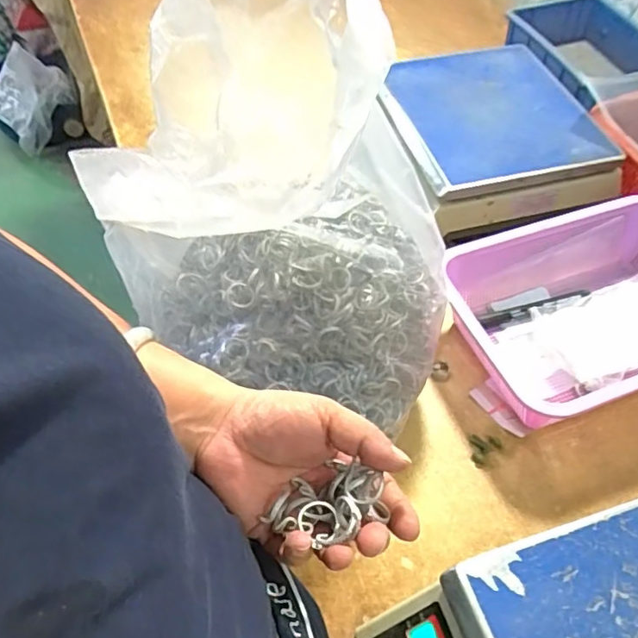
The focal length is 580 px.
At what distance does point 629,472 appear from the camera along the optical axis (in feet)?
1.686

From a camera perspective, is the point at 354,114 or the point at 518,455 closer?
the point at 354,114

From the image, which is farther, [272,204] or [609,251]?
[609,251]

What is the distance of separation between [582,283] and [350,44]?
477 mm

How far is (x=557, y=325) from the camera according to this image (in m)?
0.619

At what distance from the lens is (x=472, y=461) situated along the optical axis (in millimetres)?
532

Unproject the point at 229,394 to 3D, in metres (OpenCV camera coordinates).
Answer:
(-0.047, 0.042, 0.309)

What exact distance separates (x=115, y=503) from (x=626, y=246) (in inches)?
27.38

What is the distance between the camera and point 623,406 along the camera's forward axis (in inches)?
22.06

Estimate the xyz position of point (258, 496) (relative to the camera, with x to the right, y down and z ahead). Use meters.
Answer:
(-0.032, 0.096, 0.301)

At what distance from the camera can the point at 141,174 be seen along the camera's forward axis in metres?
0.362

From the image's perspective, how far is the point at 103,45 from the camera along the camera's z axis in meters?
1.057

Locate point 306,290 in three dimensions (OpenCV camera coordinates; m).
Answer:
(-0.009, -0.020, 0.473)

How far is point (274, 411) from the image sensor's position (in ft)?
0.971

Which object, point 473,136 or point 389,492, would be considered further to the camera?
point 473,136

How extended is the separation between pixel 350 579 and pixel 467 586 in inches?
5.23

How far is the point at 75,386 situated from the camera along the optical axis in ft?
0.503

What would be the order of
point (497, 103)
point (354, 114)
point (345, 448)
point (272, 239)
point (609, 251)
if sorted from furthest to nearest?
point (497, 103) → point (609, 251) → point (272, 239) → point (354, 114) → point (345, 448)

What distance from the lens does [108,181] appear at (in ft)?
1.246

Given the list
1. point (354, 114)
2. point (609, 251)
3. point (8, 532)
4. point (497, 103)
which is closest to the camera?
point (8, 532)

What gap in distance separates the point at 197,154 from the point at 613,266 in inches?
22.15

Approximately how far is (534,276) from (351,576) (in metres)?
0.405

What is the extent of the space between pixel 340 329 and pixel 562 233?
0.320m
